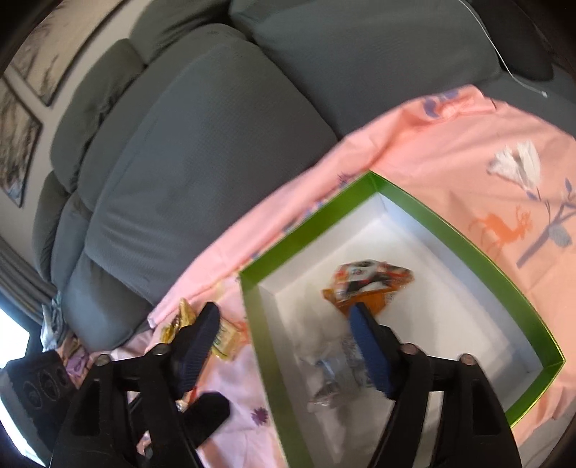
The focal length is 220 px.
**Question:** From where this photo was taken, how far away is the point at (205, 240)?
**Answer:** About 43.0 cm

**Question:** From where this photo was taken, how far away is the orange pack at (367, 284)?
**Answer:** About 17.5 cm

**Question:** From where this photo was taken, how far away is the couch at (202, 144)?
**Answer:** About 34.8 cm

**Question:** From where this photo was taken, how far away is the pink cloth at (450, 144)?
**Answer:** About 25.7 cm

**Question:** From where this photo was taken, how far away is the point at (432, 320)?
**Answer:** About 16.6 cm

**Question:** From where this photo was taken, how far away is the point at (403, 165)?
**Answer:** About 30.4 cm

